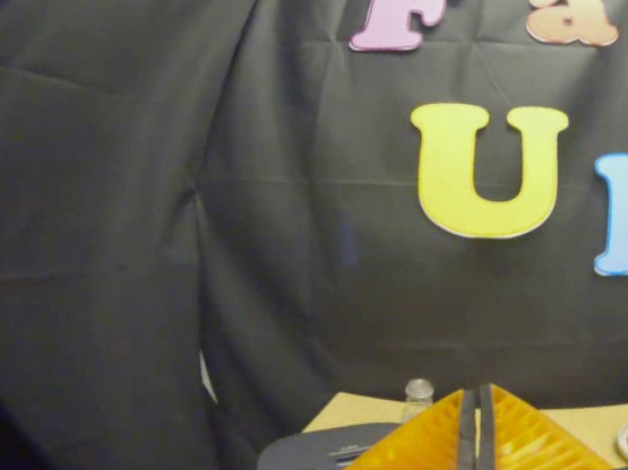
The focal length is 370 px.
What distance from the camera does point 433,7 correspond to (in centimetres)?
78.9

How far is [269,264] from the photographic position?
0.96 meters

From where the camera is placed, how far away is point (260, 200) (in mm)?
963

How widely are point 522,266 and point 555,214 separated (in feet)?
0.53

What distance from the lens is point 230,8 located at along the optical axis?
3.162 ft

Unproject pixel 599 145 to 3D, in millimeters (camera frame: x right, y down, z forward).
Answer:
(659, -251, 637)

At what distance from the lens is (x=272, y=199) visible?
952 mm

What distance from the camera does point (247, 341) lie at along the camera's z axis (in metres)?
1.00

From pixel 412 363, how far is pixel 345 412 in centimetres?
22.8

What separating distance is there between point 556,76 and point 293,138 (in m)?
0.71

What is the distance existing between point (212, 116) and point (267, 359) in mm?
783

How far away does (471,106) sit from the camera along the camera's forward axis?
29.65 inches

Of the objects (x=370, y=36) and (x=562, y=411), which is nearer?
(x=562, y=411)

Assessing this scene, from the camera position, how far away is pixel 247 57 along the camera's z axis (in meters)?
0.98

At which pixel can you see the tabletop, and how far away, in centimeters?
(590,421), 56.6 centimeters

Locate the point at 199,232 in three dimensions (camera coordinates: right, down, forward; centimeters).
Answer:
(-33.5, -0.4, 100.6)

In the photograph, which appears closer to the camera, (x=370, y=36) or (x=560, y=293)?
(x=560, y=293)

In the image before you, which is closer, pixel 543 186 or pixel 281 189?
pixel 543 186
